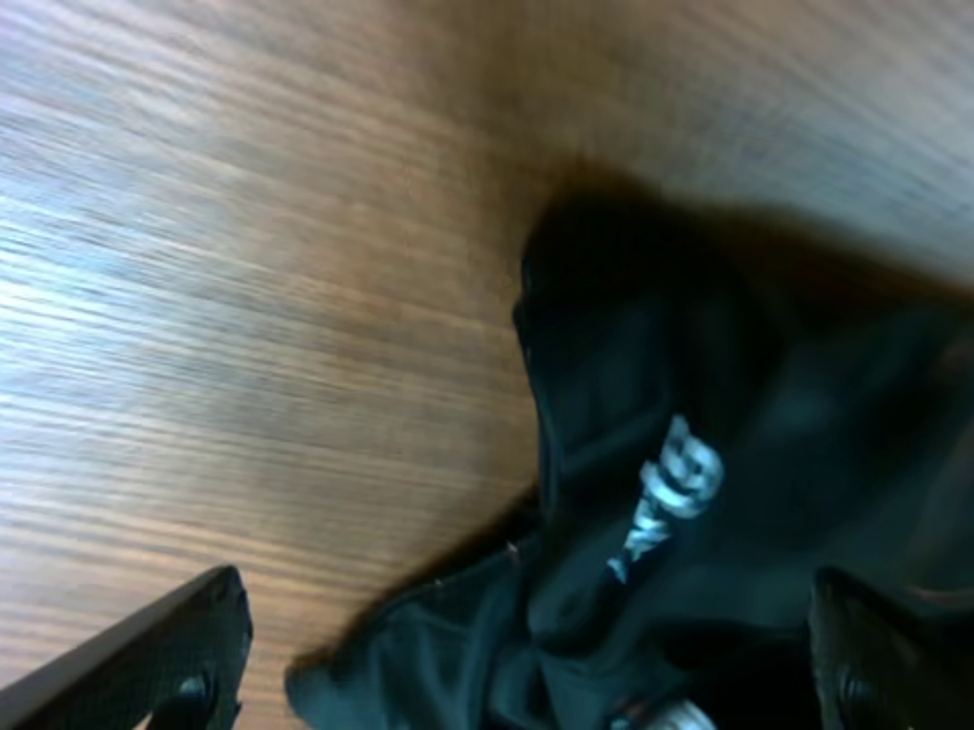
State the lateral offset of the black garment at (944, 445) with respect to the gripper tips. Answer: Right 3.0 in.
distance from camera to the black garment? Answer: About 4.7 in.
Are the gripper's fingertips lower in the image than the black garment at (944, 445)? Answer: Yes.
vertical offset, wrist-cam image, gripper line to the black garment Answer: Up 0.3 in.
